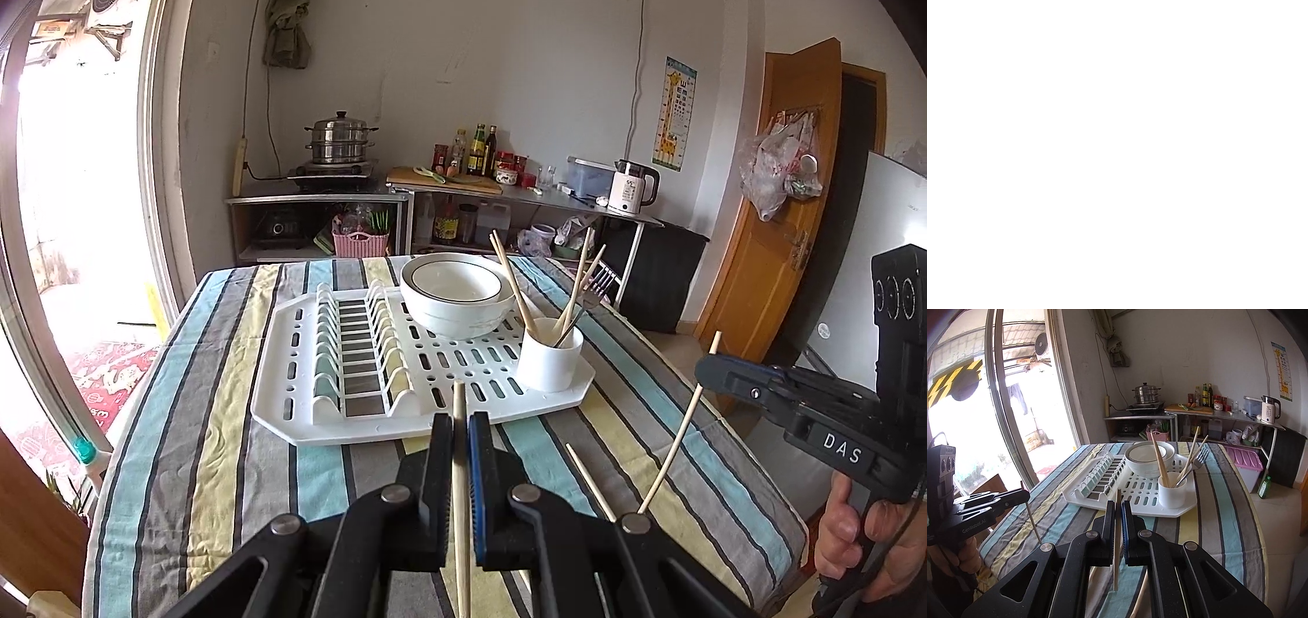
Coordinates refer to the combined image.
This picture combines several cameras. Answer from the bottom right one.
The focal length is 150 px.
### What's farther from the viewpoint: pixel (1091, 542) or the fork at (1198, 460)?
My answer is the fork at (1198, 460).

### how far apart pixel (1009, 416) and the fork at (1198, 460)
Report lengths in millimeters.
Around 1125 mm, point to point.

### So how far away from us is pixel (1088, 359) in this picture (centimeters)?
I'd say 113.8 cm.

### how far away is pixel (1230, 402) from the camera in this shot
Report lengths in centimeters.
I'd estimate 107.2 cm.

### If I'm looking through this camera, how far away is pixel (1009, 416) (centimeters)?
79.2 cm.

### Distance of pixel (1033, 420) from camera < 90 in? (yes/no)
no

